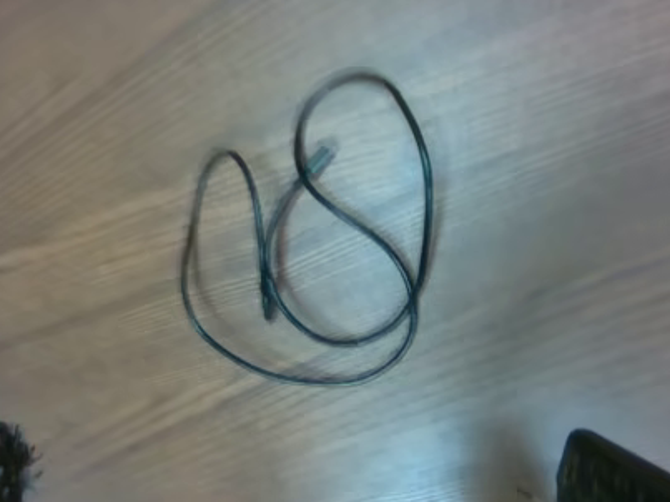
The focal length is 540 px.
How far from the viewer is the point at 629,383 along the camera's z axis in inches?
14.54

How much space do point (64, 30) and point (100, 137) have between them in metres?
0.095

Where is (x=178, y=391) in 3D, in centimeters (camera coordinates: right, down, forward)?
(-13.0, 11.7, 44.1)

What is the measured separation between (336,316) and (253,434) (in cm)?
12.1

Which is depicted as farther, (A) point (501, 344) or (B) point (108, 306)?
(B) point (108, 306)

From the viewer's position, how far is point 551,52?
363mm

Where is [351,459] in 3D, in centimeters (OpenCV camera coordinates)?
(1.2, 16.0, 41.4)

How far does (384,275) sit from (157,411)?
0.227m

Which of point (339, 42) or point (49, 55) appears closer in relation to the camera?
point (339, 42)

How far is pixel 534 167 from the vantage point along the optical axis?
0.371 meters

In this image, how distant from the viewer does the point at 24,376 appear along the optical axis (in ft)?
1.552

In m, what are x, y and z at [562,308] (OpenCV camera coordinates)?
(0.153, 0.039, 0.374)

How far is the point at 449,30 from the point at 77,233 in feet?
1.104

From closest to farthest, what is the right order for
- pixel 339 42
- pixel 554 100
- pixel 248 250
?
pixel 554 100, pixel 339 42, pixel 248 250

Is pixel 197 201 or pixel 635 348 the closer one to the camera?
pixel 635 348

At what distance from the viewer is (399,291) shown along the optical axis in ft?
1.301

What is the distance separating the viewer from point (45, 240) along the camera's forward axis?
1.497 feet

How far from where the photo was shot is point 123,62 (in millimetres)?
427

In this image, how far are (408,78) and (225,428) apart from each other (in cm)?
30.5

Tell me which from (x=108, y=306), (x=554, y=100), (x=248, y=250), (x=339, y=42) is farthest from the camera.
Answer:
(x=108, y=306)

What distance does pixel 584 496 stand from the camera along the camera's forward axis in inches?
3.52

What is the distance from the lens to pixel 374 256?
398mm

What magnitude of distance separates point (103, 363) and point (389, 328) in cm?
25.0
